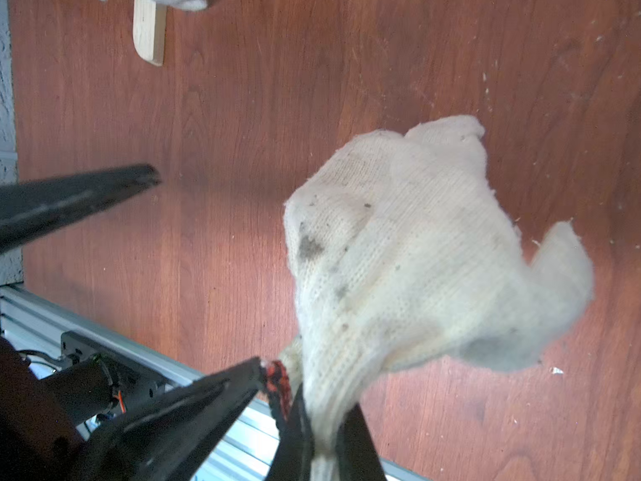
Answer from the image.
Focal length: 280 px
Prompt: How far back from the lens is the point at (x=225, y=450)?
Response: Close to 299 mm.

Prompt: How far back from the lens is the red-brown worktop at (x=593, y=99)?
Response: Close to 154 mm.

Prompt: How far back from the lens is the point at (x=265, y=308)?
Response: Close to 265 mm.

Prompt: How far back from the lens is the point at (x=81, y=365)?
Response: Close to 368 mm.

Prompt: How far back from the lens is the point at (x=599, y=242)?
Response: Close to 159 mm.

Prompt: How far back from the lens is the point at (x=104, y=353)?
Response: Close to 371 mm.

